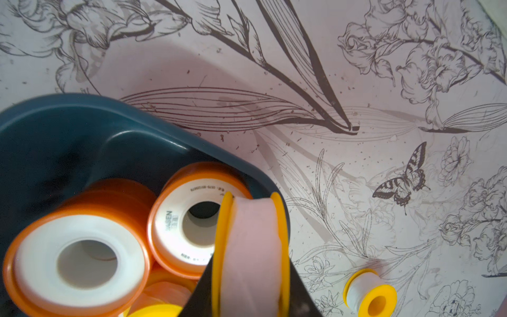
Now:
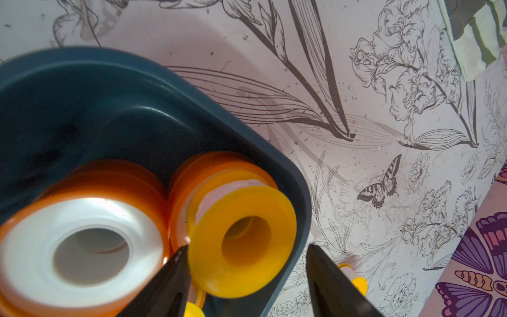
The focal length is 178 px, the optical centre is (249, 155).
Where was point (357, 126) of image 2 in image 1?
[360, 118]
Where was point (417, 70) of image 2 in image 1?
[432, 42]
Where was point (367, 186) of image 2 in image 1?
[384, 182]
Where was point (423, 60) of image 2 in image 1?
[440, 30]
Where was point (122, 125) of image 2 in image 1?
[116, 148]
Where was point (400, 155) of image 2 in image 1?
[425, 143]
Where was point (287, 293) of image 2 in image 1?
hidden
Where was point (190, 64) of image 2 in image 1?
[170, 85]
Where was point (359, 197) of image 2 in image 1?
[375, 195]
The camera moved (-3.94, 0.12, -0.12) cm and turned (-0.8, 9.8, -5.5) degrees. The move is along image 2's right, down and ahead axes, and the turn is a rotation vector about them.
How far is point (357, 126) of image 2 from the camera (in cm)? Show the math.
In image 1: (360, 118)
Lens distortion: small
Corrected for the turn = (360, 118) rotated by (0.8, -9.8, 5.5) degrees = (324, 127)
Disparity in x = 324 − 357 = -33 px
Pixels from centre = 324 − 249 = 75 px
Depth = (focal length × move right − pixels from centre × move ahead) / disparity = (178 × (-3.94) − 75 × (-0.12)) / (-33) = (-701.32 − (-9)) / (-33) = -692.32 / (-33) = 21.0 cm
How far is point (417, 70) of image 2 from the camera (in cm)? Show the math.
In image 1: (432, 42)
Lens distortion: small, but non-square pixels can throw off triangulation
Depth by eye ≈ 22.9 cm
